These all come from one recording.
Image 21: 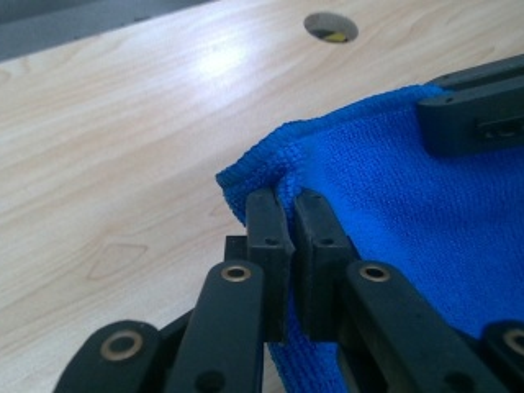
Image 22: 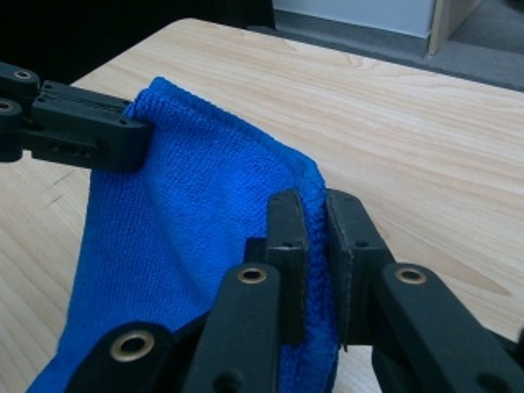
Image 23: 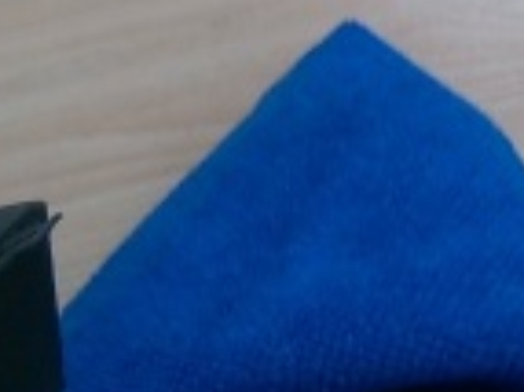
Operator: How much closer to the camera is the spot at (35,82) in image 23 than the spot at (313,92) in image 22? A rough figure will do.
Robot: 9 cm.
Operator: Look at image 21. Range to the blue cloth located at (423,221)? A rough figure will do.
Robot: ~13 cm.
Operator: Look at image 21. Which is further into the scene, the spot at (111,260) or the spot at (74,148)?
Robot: The spot at (74,148).
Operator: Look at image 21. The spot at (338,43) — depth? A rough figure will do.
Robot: ~31 cm.
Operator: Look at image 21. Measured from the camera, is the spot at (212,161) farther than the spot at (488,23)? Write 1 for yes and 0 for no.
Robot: 0
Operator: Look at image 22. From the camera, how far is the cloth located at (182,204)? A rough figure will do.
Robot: ~13 cm.
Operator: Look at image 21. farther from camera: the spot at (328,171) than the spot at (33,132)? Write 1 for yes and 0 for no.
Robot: 0
